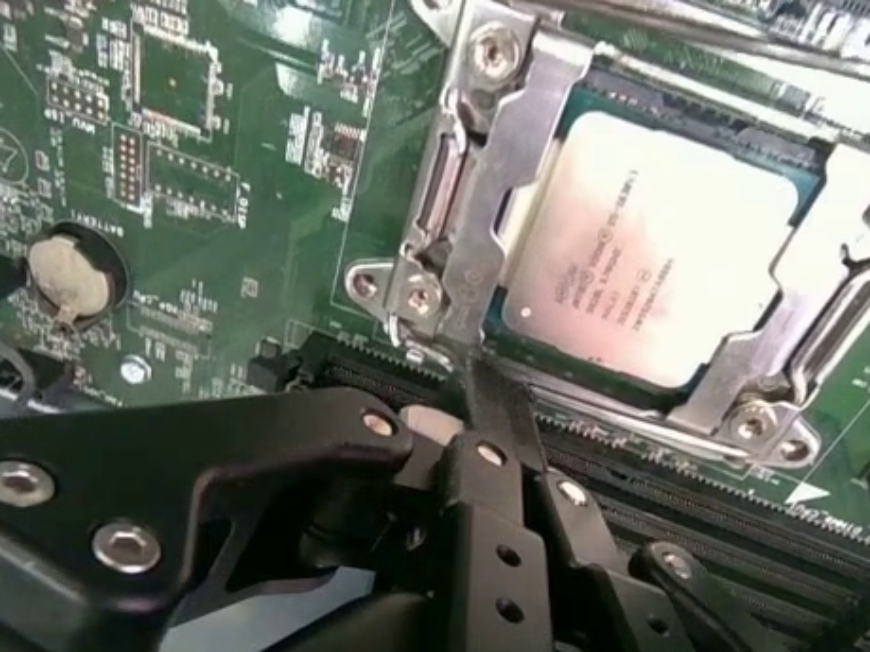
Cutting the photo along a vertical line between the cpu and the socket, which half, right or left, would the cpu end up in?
right
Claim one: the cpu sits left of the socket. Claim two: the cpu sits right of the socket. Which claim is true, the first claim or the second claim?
the second claim
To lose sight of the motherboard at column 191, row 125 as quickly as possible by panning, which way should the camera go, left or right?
right
